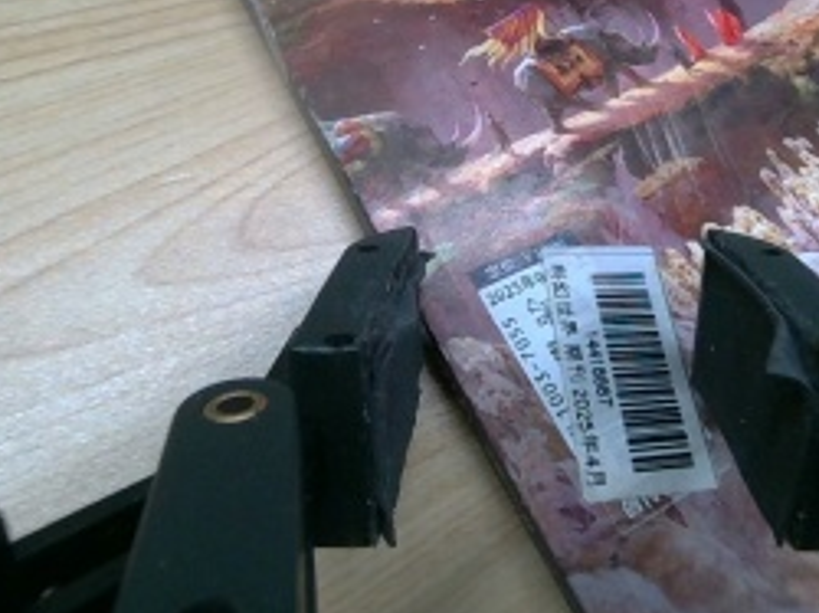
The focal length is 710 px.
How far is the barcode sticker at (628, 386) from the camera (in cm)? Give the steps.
True span ≈ 3.5 cm
Endpoints: (599, 250), (652, 497)
Span in pixels = √((652 - 599)² + (497 - 250)²) = 253 px
Distance from the camera = focal length · true span / span in pixels = 710 · 3.5 / 253 = 9.8 cm
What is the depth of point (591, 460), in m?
0.092
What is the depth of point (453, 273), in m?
0.099
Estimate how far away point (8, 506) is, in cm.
9.2
